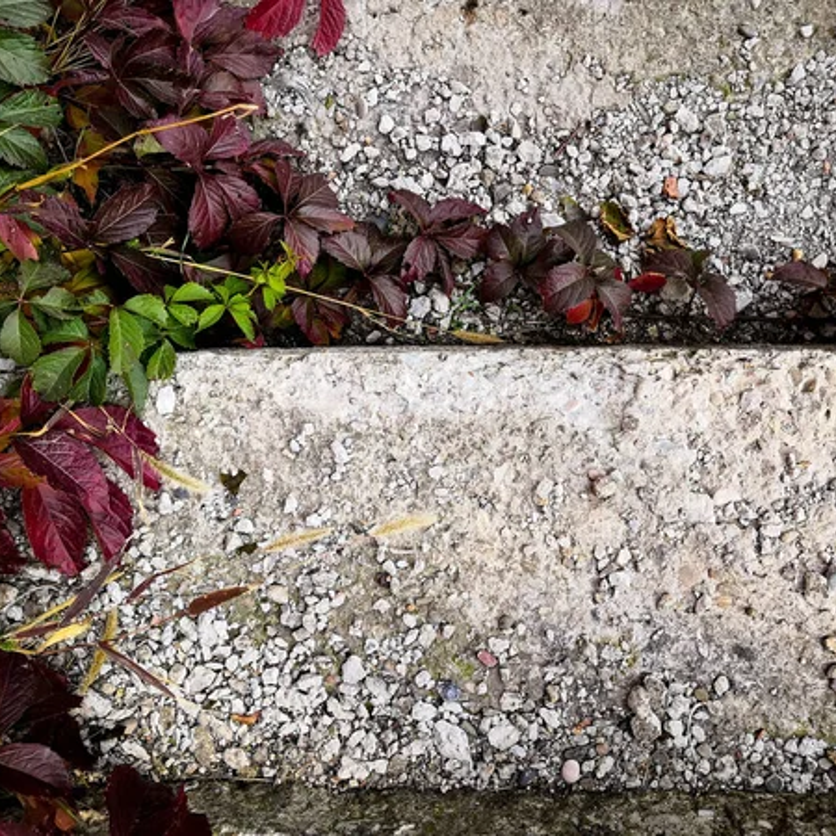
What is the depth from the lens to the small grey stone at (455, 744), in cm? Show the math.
Edges: (437, 721), (470, 762)
Real size across the line of sight ≈ 3.6 cm
Size in the image = √((470 - 437)² + (762 - 721)²) = 53 px
Focal length ≈ 930 px
Depth = focal length × real size / size in the image = 930 × 3.6 / 53 = 63.2 cm
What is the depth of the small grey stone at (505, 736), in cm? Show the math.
Edges: (486, 736), (520, 736)
Real size across the line of sight ≈ 2.3 cm
Size in the image = 520 - 486 = 34 px
Depth = focal length × real size / size in the image = 930 × 2.3 / 34 = 62.9 cm
